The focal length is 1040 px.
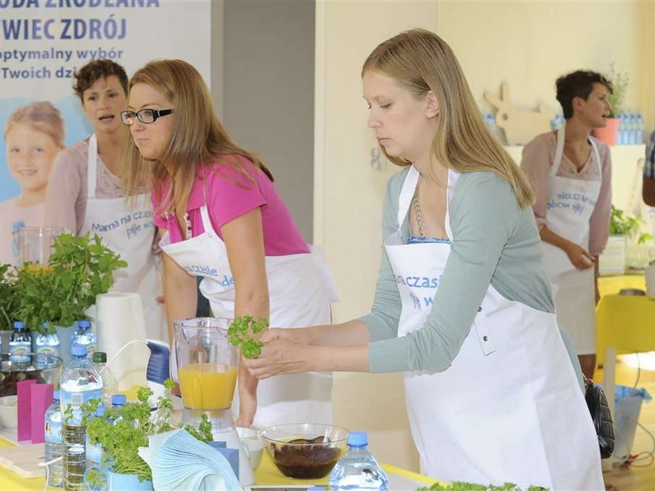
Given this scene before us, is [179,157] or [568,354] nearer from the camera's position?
[568,354]

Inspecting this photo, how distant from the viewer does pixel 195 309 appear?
2876 mm

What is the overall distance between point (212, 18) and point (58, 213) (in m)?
1.09

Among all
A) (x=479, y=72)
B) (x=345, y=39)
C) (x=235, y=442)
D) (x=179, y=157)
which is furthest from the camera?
(x=479, y=72)

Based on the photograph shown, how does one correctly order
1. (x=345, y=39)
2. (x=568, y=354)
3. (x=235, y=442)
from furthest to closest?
(x=345, y=39) > (x=568, y=354) > (x=235, y=442)

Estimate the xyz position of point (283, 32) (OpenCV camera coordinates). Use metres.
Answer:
(-0.21, -1.01, 4.94)

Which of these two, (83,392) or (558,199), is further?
(558,199)

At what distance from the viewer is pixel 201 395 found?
1.79 metres

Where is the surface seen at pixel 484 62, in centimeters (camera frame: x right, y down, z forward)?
(72, -84, 480)

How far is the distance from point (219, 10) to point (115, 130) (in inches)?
29.6

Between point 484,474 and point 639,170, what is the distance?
3029mm

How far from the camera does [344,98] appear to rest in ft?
13.4

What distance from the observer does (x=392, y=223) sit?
2.31 metres

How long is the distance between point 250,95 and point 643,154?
184cm

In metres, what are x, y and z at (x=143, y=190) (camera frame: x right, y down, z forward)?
(-0.73, -0.22, 4.11)

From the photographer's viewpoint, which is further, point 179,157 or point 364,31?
point 364,31

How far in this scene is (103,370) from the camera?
2.20 metres

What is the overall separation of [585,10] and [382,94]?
316 centimetres

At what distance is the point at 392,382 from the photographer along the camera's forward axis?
4.29 m

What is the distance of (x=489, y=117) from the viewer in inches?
192

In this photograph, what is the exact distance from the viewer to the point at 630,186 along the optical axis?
16.0 feet

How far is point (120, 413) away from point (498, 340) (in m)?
0.80

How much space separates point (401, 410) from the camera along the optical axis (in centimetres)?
430
